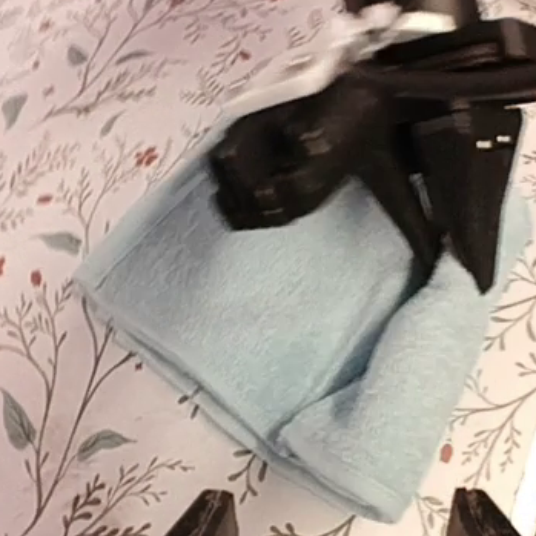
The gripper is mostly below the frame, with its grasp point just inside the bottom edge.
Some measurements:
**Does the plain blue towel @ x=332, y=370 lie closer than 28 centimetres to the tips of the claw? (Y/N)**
Y.

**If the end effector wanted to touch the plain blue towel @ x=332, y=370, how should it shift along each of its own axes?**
Left: 0.5 centimetres, down: 4.9 centimetres, forward: 10.7 centimetres.

